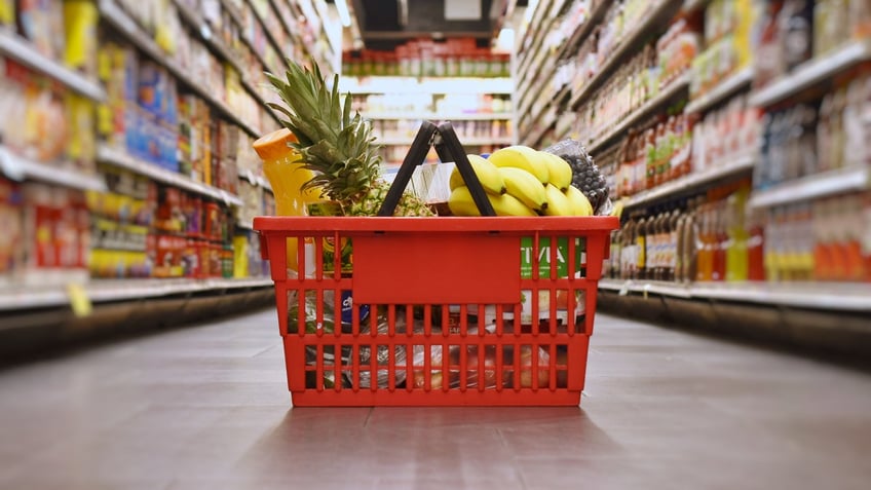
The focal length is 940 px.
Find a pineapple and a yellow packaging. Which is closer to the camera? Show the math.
Pineapple: pixel (336, 144), depth ≈ 118.2 cm
Yellow packaging: pixel (286, 180), depth ≈ 151.8 cm
Compare the depths: 118.2 < 151.8
Closer: pineapple
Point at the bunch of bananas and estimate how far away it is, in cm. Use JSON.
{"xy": [521, 185], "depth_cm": 117.7}
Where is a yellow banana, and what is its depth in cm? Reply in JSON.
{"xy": [497, 201], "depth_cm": 119.0}
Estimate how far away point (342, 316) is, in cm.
113.0
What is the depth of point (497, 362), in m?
1.107
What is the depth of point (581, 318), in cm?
113.3
